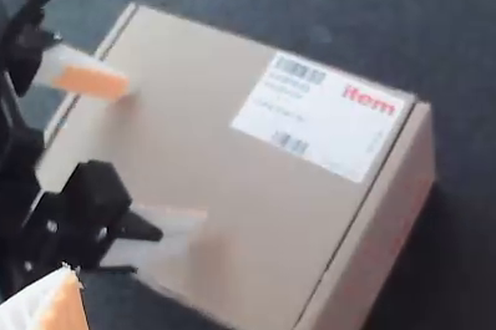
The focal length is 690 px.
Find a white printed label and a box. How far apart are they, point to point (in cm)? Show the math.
White printed label: pixel (318, 112), depth ≈ 31.3 cm
Box: pixel (304, 158), depth ≈ 30.5 cm
Gap across the image ≈ 2.2 cm
Depth gap = 31.3 − 30.5 = 0.8 cm
Total distance = √(gap across the image² + depth gap²) = √(2.2² + 0.8²) = 2.3 cm
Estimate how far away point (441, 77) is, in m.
0.408
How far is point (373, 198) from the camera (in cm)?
29.2
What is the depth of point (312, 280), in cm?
28.1
